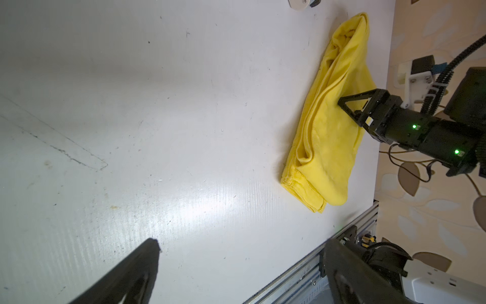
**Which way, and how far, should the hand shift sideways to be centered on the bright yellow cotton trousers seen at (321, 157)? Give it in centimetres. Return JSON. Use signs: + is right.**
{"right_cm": 15.7}

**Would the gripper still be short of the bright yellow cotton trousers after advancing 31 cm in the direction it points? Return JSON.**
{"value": false}

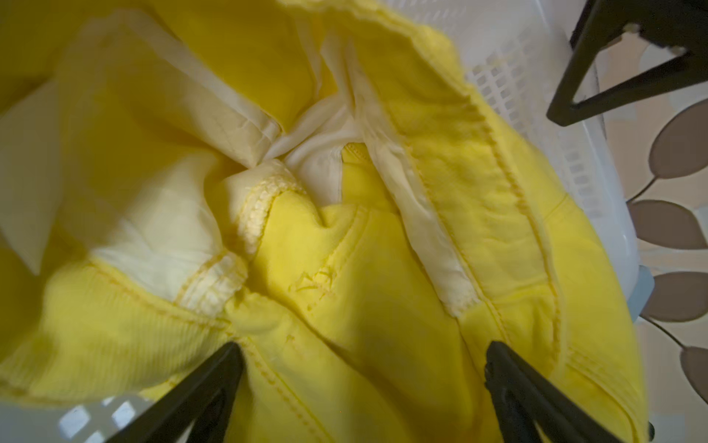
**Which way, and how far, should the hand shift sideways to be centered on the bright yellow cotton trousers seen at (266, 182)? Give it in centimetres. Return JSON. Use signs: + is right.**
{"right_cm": -4.4}

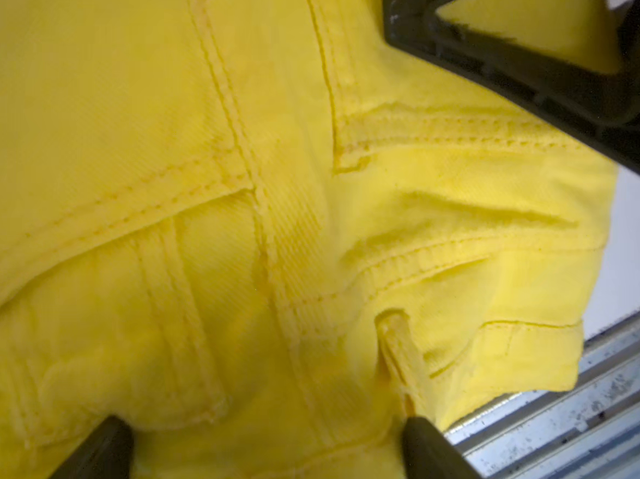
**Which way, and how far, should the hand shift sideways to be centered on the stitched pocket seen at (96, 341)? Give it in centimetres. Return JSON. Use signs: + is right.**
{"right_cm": -4.3}

